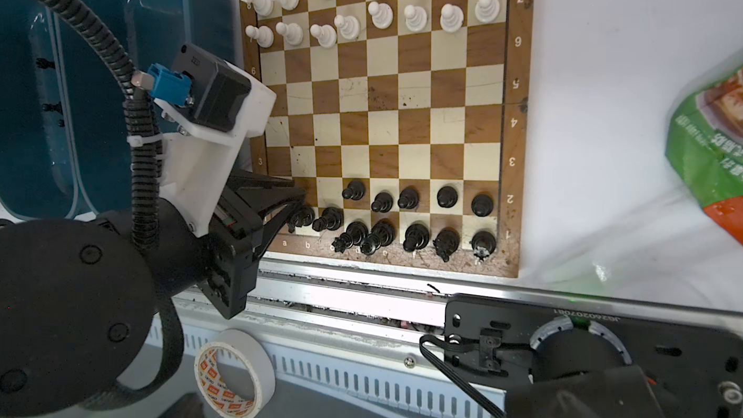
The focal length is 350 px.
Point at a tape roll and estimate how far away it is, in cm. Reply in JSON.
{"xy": [234, 407], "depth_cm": 40.5}
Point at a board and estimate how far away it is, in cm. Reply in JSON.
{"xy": [399, 109], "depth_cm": 27.5}
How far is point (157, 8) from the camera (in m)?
0.358
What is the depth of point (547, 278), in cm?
27.3
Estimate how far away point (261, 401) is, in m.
0.378
